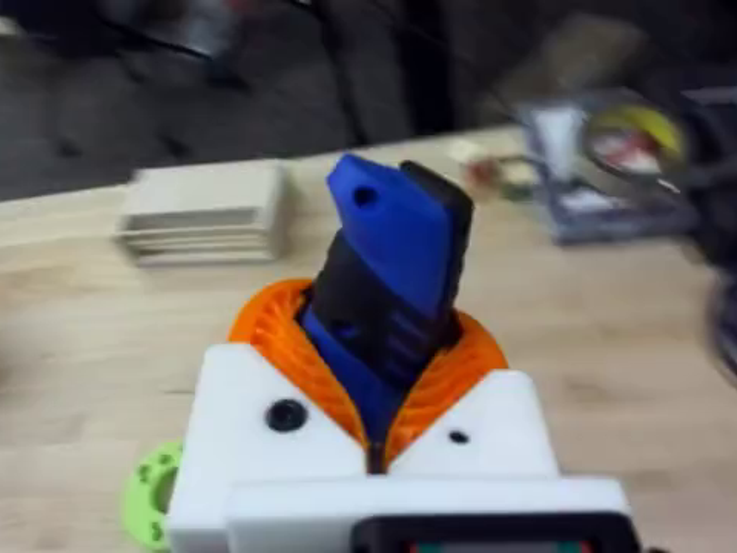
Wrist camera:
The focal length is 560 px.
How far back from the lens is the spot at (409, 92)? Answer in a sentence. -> It's 1.64m away.
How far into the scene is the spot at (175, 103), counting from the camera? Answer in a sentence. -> It's about 2.51m away.
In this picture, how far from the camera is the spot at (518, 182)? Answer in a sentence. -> I'd estimate 0.59m.
